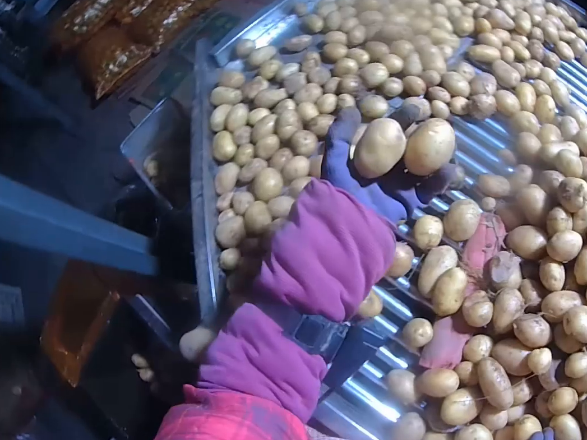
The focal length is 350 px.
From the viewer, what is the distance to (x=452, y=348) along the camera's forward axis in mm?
375

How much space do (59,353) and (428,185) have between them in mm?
1062

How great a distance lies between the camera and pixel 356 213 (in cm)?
29.2

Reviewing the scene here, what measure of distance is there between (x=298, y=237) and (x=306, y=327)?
3.04 inches

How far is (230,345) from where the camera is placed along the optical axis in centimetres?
28.1

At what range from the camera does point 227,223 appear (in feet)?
1.632

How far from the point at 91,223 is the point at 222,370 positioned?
1.777 ft

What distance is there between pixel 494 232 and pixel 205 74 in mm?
588

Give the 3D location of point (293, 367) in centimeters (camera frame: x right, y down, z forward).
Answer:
(-0.2, 12.1, 26.6)

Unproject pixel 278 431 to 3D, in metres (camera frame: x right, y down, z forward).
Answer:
(-0.015, 0.154, 0.219)

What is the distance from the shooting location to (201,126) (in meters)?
0.566

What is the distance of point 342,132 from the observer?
302 millimetres

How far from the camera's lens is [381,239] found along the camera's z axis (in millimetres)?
296

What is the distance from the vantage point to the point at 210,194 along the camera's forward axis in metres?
0.525

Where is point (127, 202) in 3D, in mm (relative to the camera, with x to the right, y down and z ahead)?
(-743, -97, 1418)

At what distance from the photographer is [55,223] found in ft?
1.856
